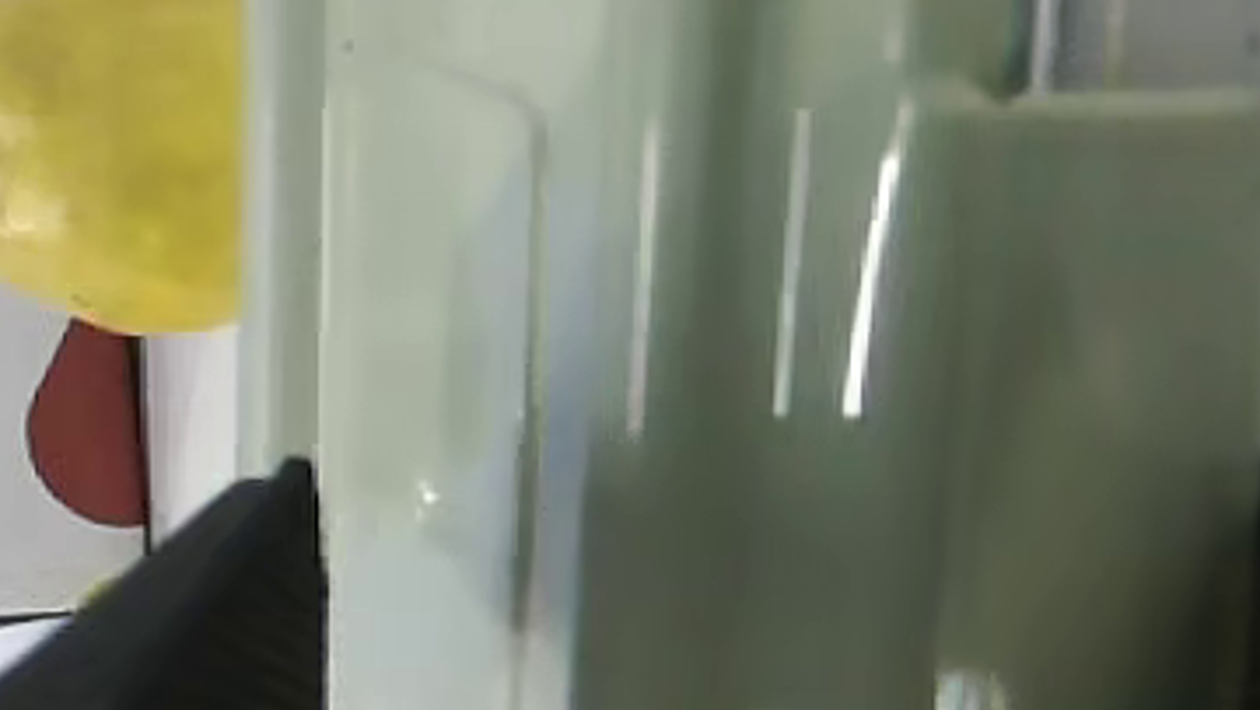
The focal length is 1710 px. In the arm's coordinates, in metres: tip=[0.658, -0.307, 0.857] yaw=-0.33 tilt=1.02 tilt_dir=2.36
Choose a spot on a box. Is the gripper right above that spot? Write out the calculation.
Box: pixel (768, 316)
Where the gripper would land: (757, 570)
Offset right in the image ≈ 0.018 m
Offset up in the image ≈ 0.020 m
Image right, in the arm's axes = (cos(yaw), sin(yaw)) = (cos(-0.33), sin(-0.33)) = (0.946, -0.324)
Image up, in the arm's axes = (-sin(yaw), cos(yaw)) = (0.324, 0.946)
Move = offset right · image right + offset up · image up = 0.018 · (0.946, -0.324) + 0.020 · (0.324, 0.946) = (0.024, 0.013) m
Target = tip + move = (0.658, -0.307) + (0.024, 0.013) = (0.682, -0.294) m
Distance to move = √(0.024² + 0.013²) = 0.027 m
Lined up (within 0.02 m)? 0.027 ≥ 0.02, so no
